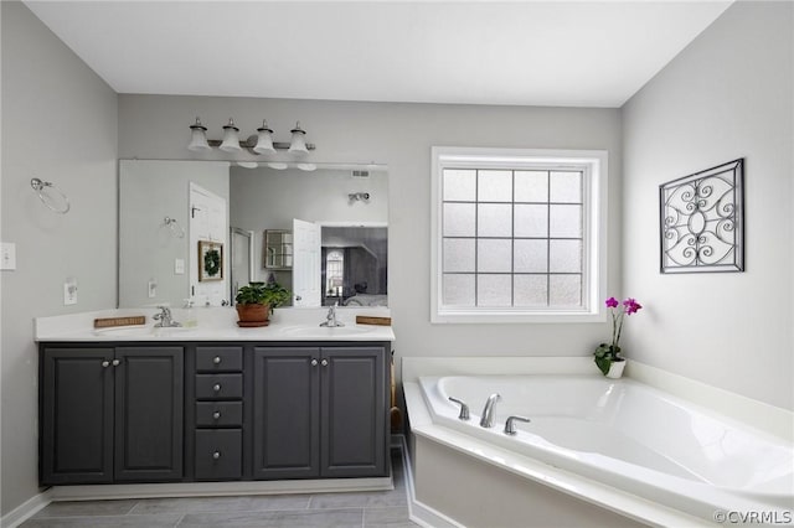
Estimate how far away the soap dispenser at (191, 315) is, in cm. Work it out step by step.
Edges: (186, 298), (189, 327)
Actual size ≈ 19.7 cm
Size in pixels = √((189 − 186)² + (327 − 298)²) = 29 px
Focal length ≈ 380 px
Distance from the camera = focal length × actual size / size in pixels = 380 × 19.7 / 29 = 258.1 cm
